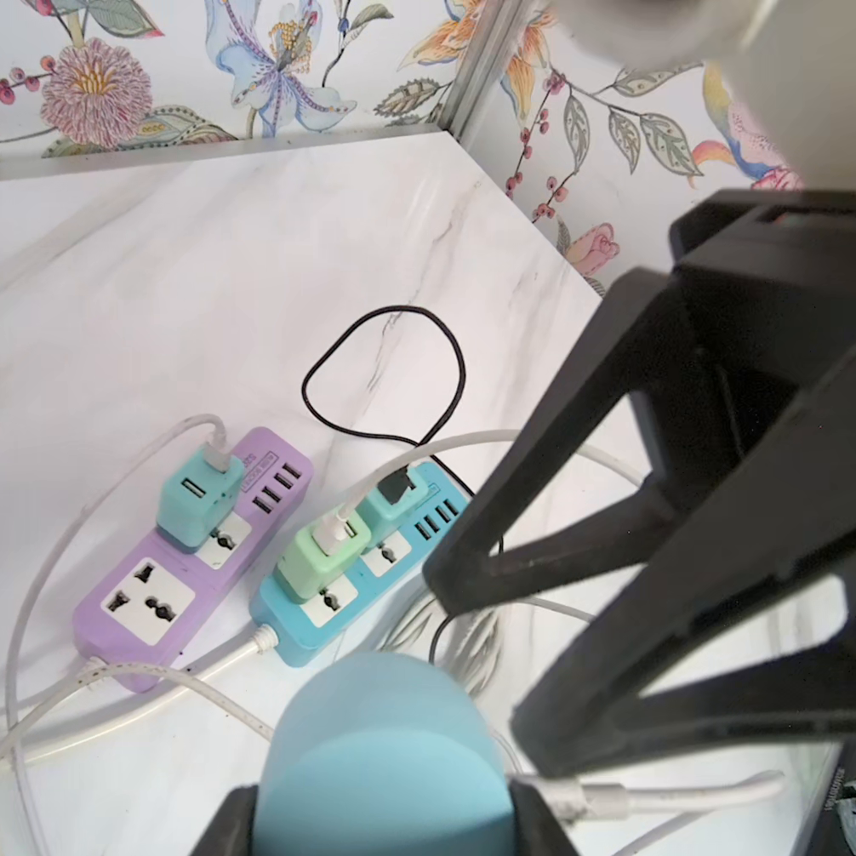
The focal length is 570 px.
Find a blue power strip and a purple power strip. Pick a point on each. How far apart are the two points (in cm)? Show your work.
Blue power strip: at (306, 625), depth ≈ 31.8 cm
Purple power strip: at (142, 614), depth ≈ 28.9 cm
Gap across the image ≈ 7.9 cm
Depth gap = 31.8 − 28.9 = 2.9 cm
Distance = √(gap across the image² + depth gap²) = √(7.9² + 2.9²) = 8.4 cm
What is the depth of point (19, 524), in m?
0.317
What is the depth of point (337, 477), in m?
0.409
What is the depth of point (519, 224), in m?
0.683
